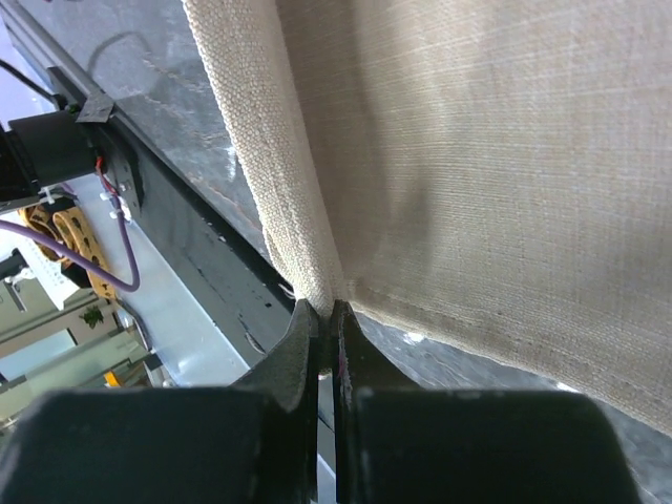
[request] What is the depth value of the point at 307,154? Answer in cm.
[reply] The depth is 13.0 cm.
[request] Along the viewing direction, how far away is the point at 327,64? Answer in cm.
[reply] 13.9 cm.
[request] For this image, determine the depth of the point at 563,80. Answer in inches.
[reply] It's about 3.5 in away.
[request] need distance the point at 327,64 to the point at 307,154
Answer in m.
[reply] Estimated: 0.035 m.
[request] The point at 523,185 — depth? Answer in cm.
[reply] About 10.6 cm.
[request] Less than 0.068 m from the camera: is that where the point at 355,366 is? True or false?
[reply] False
